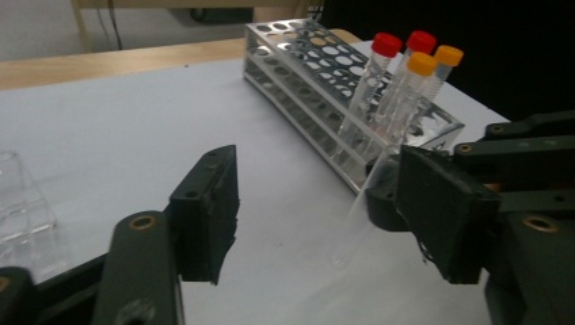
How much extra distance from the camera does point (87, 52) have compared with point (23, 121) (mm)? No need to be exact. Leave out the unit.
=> 1107
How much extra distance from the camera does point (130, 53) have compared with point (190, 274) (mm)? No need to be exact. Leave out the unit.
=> 347
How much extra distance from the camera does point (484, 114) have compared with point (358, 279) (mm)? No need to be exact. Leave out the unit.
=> 229
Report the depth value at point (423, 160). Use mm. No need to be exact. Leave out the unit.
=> 89
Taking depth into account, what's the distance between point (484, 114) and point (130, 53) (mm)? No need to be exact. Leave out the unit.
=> 544
